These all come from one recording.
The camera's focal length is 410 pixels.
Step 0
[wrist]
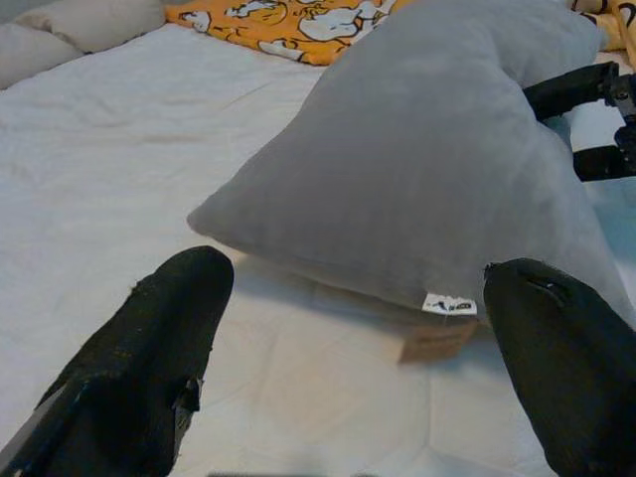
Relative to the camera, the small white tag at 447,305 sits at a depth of 224 millimeters.
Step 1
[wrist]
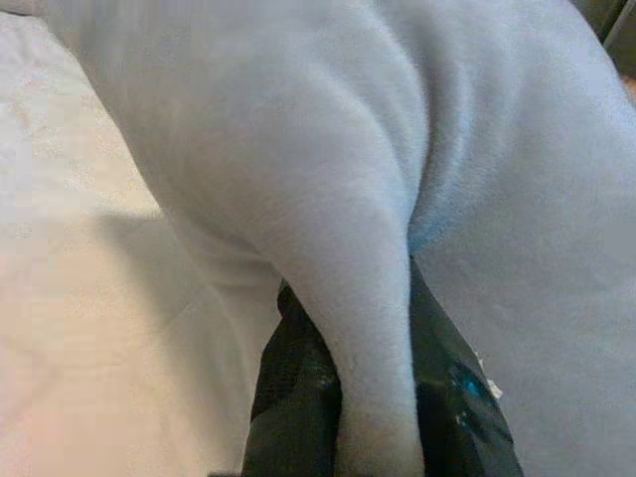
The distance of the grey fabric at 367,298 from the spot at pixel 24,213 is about 410 millimeters.
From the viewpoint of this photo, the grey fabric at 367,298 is 59 millimeters away.
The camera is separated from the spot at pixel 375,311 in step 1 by 59 millimeters.
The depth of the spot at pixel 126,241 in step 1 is 353 millimeters.
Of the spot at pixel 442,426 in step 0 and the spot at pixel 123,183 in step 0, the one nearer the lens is the spot at pixel 442,426 in step 0.
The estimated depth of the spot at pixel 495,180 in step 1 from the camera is 96 millimeters.
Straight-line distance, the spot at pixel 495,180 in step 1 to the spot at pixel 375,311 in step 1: 55 millimeters.
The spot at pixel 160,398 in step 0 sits 67 millimeters from the camera.
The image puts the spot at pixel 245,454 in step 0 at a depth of 246 millimeters.
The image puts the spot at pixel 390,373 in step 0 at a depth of 275 millimeters.
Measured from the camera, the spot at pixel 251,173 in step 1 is 67 millimeters away.
